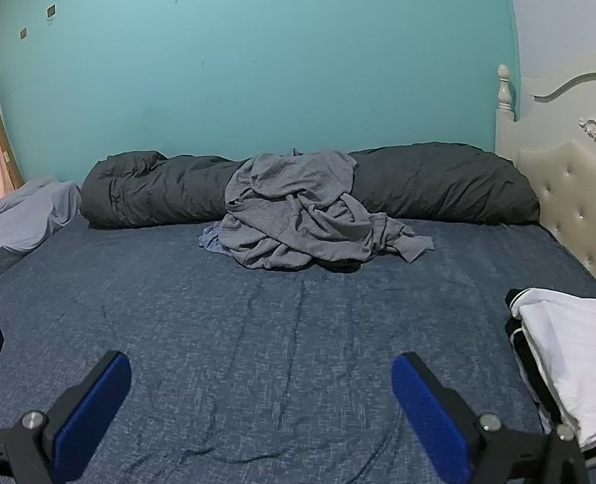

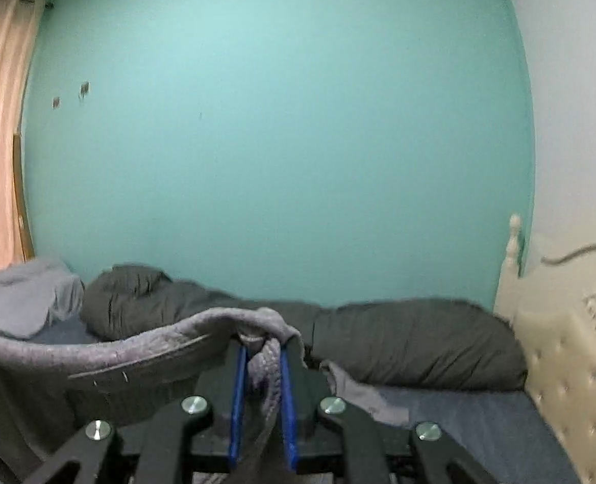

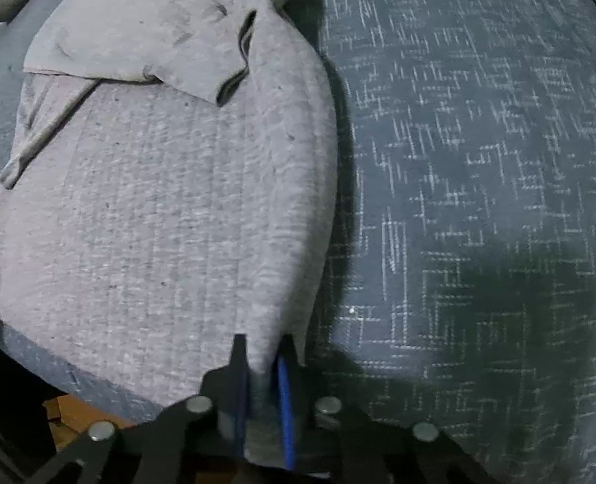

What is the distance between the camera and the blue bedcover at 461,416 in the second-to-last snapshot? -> 0.773 m
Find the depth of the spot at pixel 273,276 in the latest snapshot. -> 0.114 m
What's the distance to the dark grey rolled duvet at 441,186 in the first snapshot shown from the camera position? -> 0.948 m
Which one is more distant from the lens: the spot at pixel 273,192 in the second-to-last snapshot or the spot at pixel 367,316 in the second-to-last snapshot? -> the spot at pixel 273,192 in the second-to-last snapshot
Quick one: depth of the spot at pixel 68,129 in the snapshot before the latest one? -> 1.423 m
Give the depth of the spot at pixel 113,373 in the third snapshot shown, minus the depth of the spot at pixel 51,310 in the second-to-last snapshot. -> -0.947 m
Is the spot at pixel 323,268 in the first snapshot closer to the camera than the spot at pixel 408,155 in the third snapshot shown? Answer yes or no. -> no
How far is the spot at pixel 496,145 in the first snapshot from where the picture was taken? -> 1.185 m
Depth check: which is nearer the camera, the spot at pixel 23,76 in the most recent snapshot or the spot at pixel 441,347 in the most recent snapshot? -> the spot at pixel 441,347 in the most recent snapshot
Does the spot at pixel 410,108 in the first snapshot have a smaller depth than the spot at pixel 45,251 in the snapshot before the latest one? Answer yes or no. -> yes
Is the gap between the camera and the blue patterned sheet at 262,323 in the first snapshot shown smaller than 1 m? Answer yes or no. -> yes
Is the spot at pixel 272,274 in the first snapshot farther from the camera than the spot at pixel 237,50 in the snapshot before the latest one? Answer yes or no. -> no
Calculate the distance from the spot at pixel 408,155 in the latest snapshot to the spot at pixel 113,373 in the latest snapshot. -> 0.206 m
